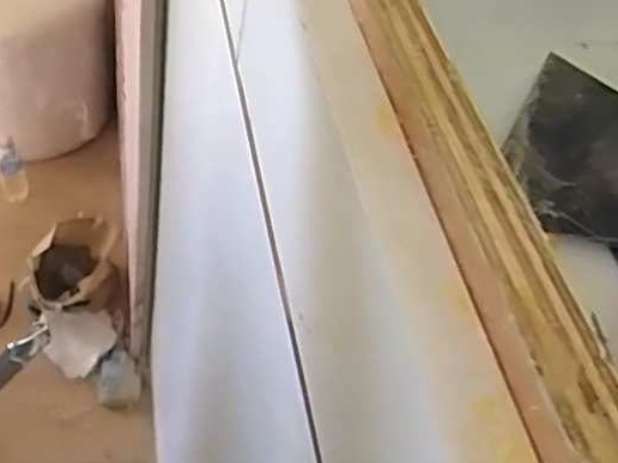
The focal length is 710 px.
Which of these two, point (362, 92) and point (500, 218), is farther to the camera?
point (362, 92)

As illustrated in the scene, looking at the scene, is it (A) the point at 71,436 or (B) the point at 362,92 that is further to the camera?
(A) the point at 71,436

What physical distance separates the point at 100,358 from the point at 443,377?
142.4cm

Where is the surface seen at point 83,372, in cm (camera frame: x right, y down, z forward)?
(-47.6, 29.7, 148.1)

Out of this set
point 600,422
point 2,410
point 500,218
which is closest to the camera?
point 600,422

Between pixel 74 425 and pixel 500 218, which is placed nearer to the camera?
pixel 500 218

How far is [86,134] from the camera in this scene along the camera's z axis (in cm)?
170.6

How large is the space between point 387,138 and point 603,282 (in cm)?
13.6

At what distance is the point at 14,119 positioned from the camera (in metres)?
1.697

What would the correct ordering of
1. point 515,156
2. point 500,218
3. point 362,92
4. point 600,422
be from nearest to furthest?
point 600,422
point 500,218
point 362,92
point 515,156

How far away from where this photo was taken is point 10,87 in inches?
64.70

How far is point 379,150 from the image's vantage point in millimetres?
222

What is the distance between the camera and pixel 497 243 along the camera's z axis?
190 mm

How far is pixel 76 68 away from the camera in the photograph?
63.84 inches

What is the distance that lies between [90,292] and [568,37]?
4.236 ft

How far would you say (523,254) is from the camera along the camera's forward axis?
7.50 inches

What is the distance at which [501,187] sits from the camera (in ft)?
0.668

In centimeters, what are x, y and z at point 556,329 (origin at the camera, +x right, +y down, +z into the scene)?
(5.7, 2.2, 17.8)

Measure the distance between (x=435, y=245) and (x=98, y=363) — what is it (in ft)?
4.615

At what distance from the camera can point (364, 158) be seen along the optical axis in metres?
0.219

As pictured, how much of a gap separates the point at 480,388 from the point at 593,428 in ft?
0.080

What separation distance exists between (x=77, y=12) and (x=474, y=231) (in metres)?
1.589

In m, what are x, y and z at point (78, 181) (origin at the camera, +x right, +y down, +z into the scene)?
(-0.603, -0.130, 1.794)
